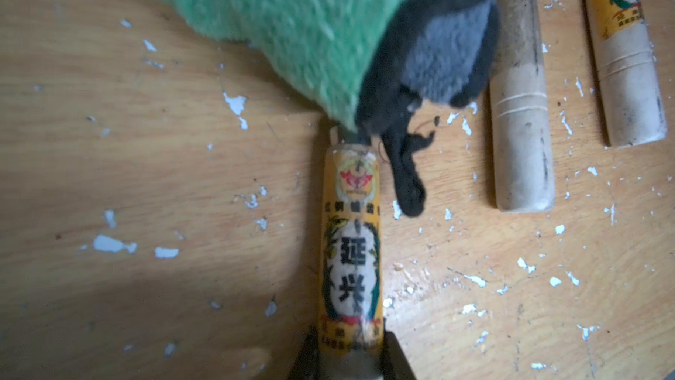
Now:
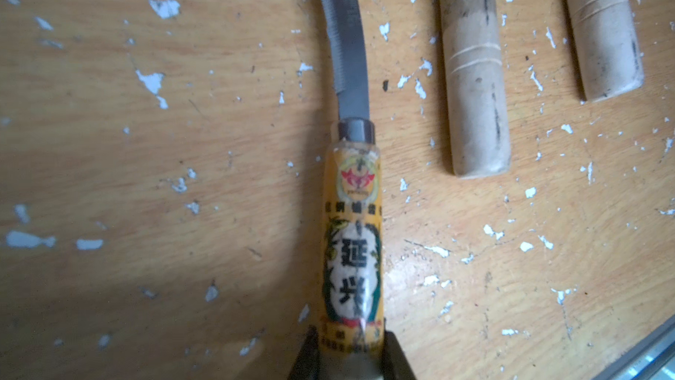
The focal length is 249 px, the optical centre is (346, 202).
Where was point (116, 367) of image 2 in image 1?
[177, 377]
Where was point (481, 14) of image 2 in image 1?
[531, 66]
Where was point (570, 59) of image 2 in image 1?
[595, 107]
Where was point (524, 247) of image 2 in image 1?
[553, 282]
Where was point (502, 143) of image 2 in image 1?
[549, 183]
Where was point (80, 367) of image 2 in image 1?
[145, 375]
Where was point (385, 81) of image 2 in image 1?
[437, 116]
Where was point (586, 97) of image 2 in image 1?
[610, 143]
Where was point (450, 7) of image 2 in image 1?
[501, 57]
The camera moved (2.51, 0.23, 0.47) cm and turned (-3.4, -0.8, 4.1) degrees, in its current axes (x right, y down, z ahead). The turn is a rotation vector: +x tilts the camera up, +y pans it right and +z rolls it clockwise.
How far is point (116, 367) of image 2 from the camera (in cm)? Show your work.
Match in image 1: (177, 377)
Lens distortion: small, but non-square pixels can throw off triangulation
Estimated depth ≈ 8.2 cm
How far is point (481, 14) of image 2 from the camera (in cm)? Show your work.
Match in image 1: (531, 66)
Lens distortion: small, but non-square pixels can throw off triangulation
Estimated depth ≈ 10.4 cm
